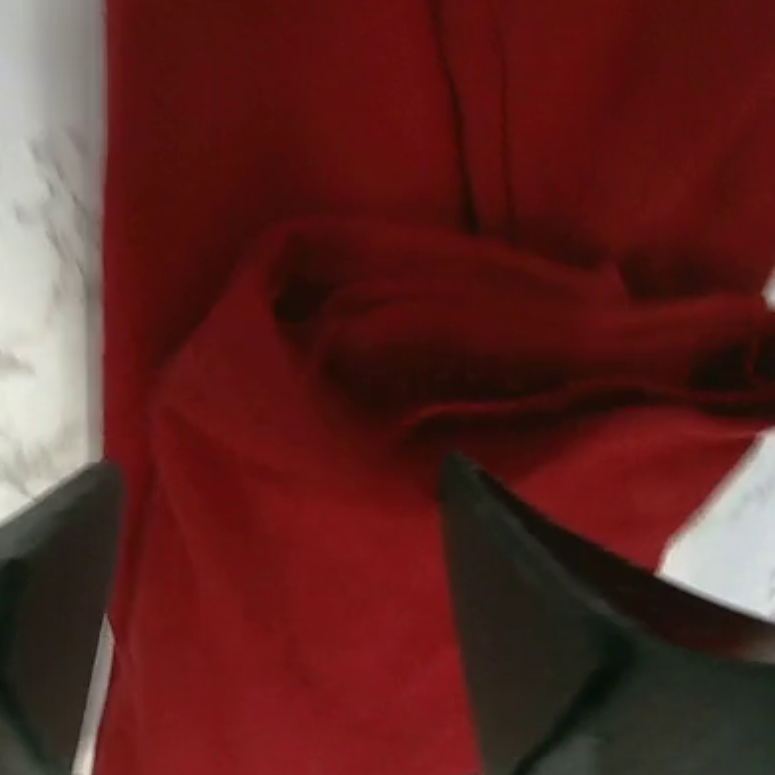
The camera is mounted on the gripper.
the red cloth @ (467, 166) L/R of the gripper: right
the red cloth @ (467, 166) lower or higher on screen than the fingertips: higher
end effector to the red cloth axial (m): 0.068
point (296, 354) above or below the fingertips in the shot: above
